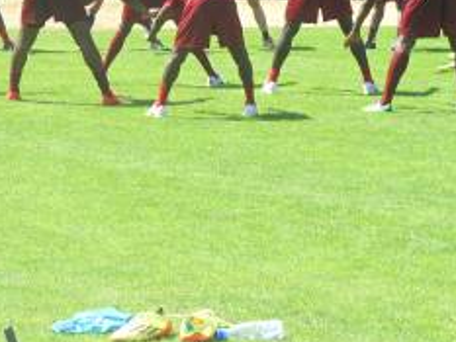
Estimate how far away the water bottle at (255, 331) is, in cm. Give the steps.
Edge pixels: (219, 331), (285, 331)
Physical size ≈ 32.6 cm
Size in the image = 285 − 219 = 66 px
Focal length ≈ 1920 px
Depth = focal length × physical size ÷ size in the image = 1920 × 32.6 ÷ 66 = 948.4 cm
